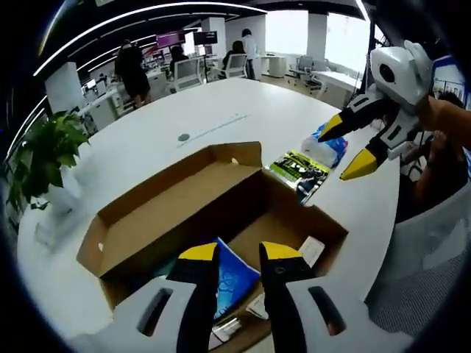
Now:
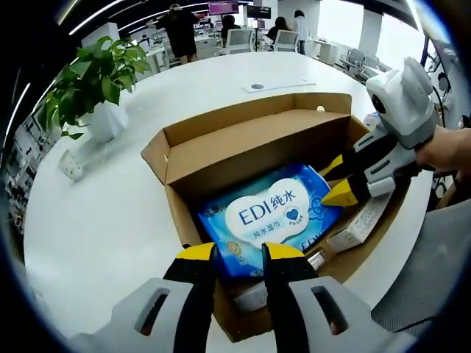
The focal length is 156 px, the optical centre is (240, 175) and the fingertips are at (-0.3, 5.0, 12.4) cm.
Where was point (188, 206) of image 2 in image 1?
[125, 286]
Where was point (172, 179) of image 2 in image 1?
[104, 270]
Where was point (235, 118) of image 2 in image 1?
[162, 184]
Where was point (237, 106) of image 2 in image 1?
[158, 175]
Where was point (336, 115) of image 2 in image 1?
[248, 171]
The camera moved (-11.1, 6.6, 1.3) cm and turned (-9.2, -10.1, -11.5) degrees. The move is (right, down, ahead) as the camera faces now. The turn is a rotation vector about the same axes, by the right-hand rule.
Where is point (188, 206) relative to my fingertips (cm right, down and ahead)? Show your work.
Same point in image 1: (125, 286)
Lens distortion: too large to triangulate
Estimated depth ≈ 17.2 cm
Right of the camera ≈ -6.1 cm
Down from the camera ≈ 3.6 cm
Offset = (right, down, depth) - fingertips = (-6.1, 3.6, 17.2) - (-0.3, 5.0, 12.4) = (-5.8, -1.4, 4.8) cm
Between the fingers? no
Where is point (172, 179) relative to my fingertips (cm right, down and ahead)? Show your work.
Same point in image 1: (104, 270)
Lens distortion: too large to triangulate
Estimated depth ≈ 14.5 cm
Right of the camera ≈ -6.8 cm
Down from the camera ≈ 0.3 cm
Offset = (right, down, depth) - fingertips = (-6.8, 0.3, 14.5) - (-0.3, 5.0, 12.4) = (-6.5, -4.7, 2.1) cm
Between the fingers? no
